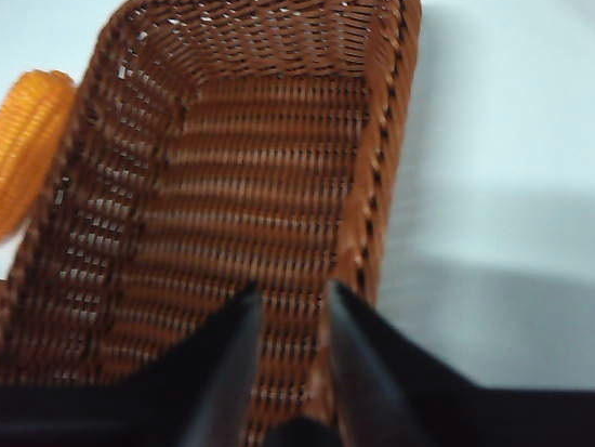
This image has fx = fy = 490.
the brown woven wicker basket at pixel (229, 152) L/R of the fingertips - left
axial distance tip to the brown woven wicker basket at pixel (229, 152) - 0.177 meters
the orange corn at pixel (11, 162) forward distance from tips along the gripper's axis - 0.191 meters
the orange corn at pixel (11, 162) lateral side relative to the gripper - left
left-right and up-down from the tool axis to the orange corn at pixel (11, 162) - 0.184 meters to the left, 0.021 meters down
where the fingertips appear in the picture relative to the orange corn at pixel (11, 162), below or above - below
